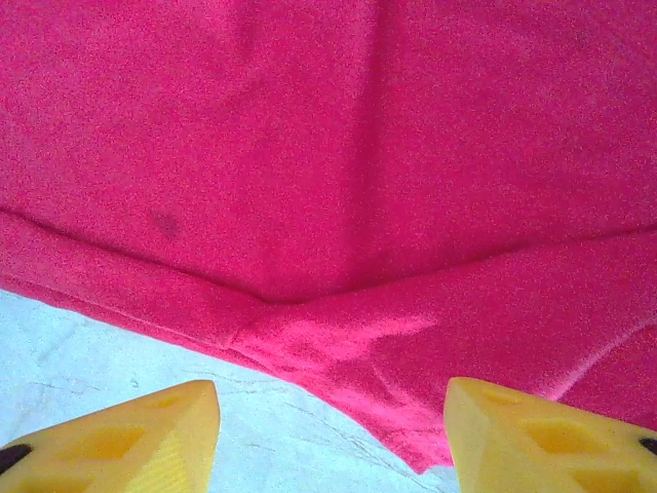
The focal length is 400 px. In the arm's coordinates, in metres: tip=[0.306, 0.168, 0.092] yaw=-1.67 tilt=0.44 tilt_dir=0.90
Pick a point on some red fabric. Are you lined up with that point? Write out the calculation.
Red fabric: pixel (365, 202)
Going straight down, the gripper lands at: (398, 295)
Error right in the picture: about -0.015 m
Error up in the picture: about 0.037 m
Picture right, in the arm's axes = (cos(yaw), sin(yaw)) = (cos(-1.67), sin(-1.67)) = (-0.099, -0.995)
Picture up, in the arm's axes = (-sin(yaw), cos(yaw)) = (0.995, -0.099)
Move = error right * picture right + error up * picture up = -0.015 * (-0.099, -0.995) + 0.037 * (0.995, -0.099) = (0.038, 0.011) m
Goal = tip + move = (0.306, 0.168) + (0.038, 0.011) = (0.344, 0.179) m
Length of the move = sqrt(0.038^2 + 0.011^2) = 0.040 m
Lined up (within 0.02 m)? 0.040 >= 0.02, so no
